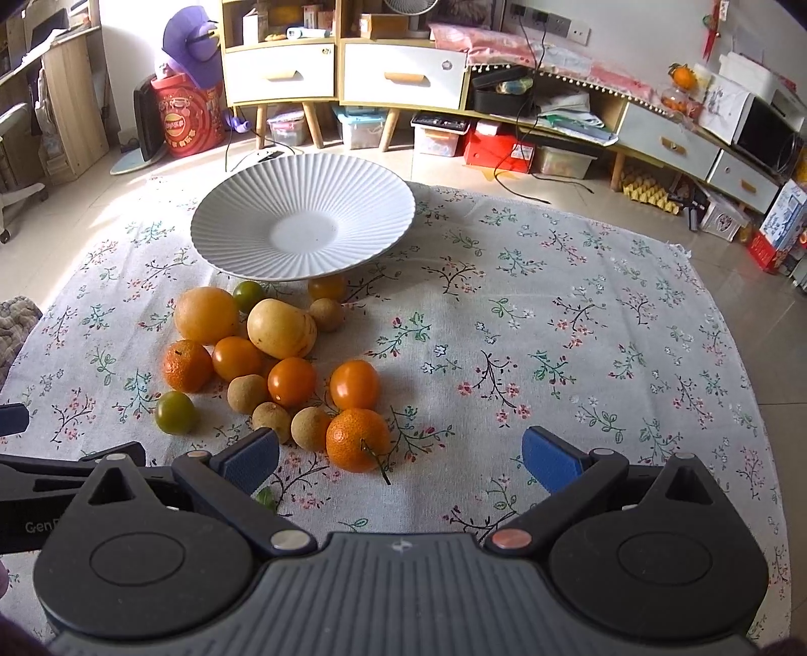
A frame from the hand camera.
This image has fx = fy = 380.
| more distant: the pebbly-skinned mandarin or the white ribbed plate | white ribbed plate |
| the pebbly-skinned mandarin grip opening (millimetres) | 35 |
| measured distance the fruits at (292,383) to the floral cloth at (555,327) (millimetres) | 209 |
| the red patterned drum vs the floral cloth closest | floral cloth |
| the white ribbed plate at (303,229) to the pebbly-skinned mandarin at (357,439) dist (millimetres) | 226 |
